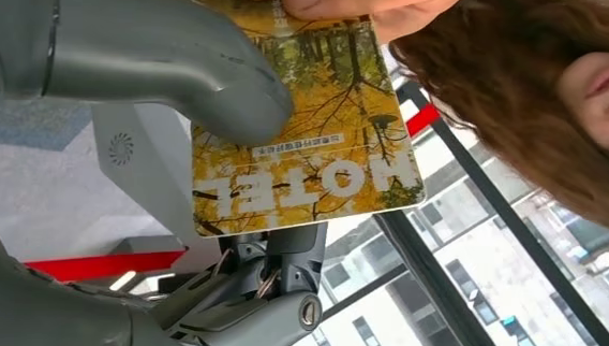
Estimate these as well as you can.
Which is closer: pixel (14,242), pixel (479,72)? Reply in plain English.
Of the two, pixel (14,242) and pixel (479,72), the one nearest the camera is pixel (479,72).
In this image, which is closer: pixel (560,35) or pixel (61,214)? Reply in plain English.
Comparing how far pixel (560,35) and pixel (61,214) are from the camera, the nearer is pixel (560,35).
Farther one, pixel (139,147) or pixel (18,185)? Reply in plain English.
From the camera's viewpoint, the farther of pixel (139,147) and pixel (18,185) is pixel (18,185).
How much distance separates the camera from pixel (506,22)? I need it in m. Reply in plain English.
Pixel (506,22) has a depth from the camera of 0.65 metres.
